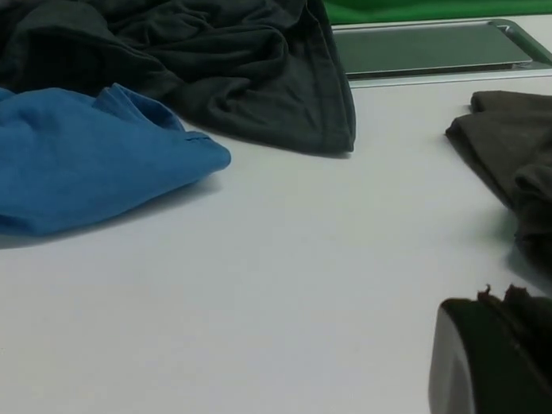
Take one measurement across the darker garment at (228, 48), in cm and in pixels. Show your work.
Actual size ≈ 24.8 cm
Endpoints: (19, 5), (344, 73)
Size in pixels = √((344 − 19)² + (73 − 5)²) = 332 px
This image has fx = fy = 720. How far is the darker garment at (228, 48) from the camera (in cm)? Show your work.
Distance from the camera = focal length × actual size ÷ size in pixels = 720 × 24.8 ÷ 332 = 53.8 cm
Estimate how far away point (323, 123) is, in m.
0.487
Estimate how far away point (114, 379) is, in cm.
30.9
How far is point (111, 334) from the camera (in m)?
0.332
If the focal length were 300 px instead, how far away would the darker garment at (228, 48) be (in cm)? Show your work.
Distance from the camera = focal length × actual size ÷ size in pixels = 300 × 24.8 ÷ 332 = 22.4 cm
